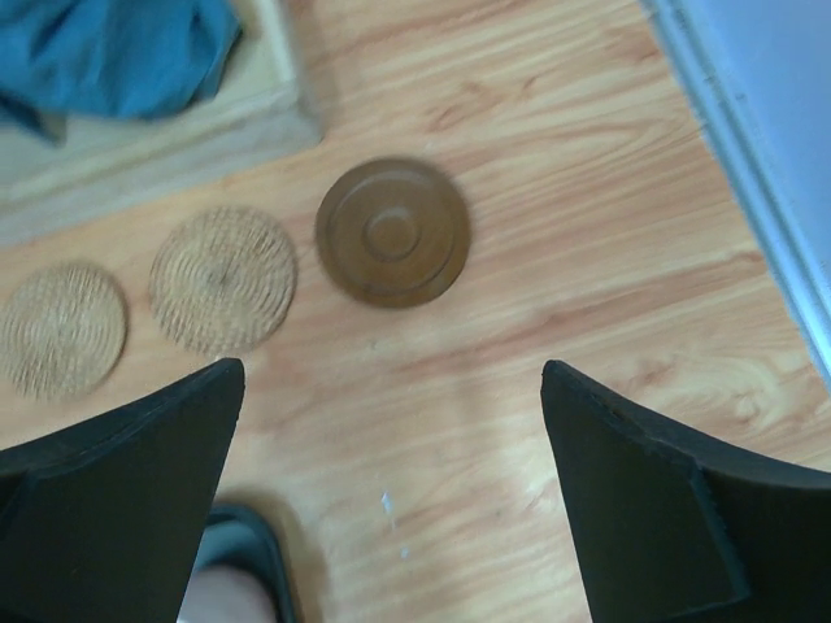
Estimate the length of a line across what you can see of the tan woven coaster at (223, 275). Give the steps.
Real size ≈ 10.7 cm
Edge pixels: (151, 281), (295, 281)
Apparent size = 295 − 151 = 144 px
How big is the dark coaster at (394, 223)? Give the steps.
Real size ≈ 10.7 cm
Edge pixels: (316, 232), (470, 232)
Apparent size = 470 − 316 = 154 px
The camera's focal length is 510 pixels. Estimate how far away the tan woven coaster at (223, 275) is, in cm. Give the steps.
Distance = focal length × real size ÷ apparent size = 510 × 10.7 ÷ 144 = 37.9 cm
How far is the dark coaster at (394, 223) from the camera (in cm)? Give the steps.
Distance = focal length × real size ÷ apparent size = 510 × 10.7 ÷ 154 = 35.4 cm
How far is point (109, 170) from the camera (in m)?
0.333
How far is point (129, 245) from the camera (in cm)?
37.3
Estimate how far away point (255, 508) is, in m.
0.333
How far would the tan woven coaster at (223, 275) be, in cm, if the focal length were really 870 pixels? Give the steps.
Distance = focal length × real size ÷ apparent size = 870 × 10.7 ÷ 144 = 64.6 cm
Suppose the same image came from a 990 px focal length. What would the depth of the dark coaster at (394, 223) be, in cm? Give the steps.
Distance = focal length × real size ÷ apparent size = 990 × 10.7 ÷ 154 = 68.8 cm
